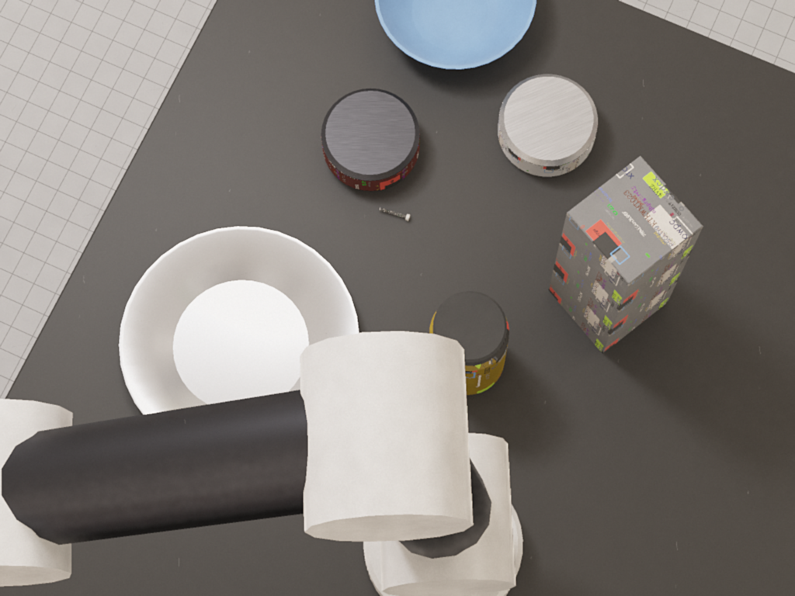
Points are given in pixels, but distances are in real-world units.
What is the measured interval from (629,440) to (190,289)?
0.393m

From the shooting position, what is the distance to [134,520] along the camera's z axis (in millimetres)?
1146

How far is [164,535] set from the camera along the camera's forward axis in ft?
5.067

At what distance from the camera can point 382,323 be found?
159.3 centimetres

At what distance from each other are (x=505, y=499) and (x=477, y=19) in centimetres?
49.7

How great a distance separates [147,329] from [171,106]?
20.8 cm

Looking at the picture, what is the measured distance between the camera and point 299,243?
5.225 ft

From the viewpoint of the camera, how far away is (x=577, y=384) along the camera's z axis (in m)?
1.576

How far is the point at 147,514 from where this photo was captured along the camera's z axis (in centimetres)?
114.0

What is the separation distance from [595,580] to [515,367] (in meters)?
0.190

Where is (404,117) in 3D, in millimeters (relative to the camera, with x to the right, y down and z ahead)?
(6, -155, 1607)

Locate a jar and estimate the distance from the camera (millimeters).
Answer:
(475,335), 1475 millimeters

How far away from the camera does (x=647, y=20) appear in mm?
1667

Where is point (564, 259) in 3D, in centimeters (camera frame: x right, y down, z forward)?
(13.3, -3.1, 148.9)

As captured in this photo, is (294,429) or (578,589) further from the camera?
(578,589)

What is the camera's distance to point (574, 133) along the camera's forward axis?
1601 mm

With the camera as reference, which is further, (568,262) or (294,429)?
(568,262)

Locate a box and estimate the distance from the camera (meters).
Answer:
[622,254], 1.389 meters

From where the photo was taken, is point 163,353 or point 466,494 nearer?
point 466,494
